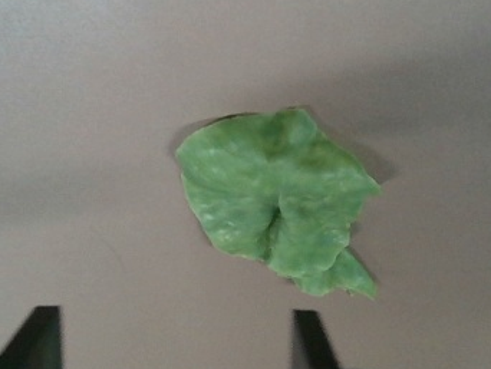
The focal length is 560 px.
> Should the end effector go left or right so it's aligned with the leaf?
right
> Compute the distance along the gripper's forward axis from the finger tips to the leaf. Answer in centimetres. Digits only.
14.6
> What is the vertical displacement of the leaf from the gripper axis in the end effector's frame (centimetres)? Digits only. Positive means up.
1.7
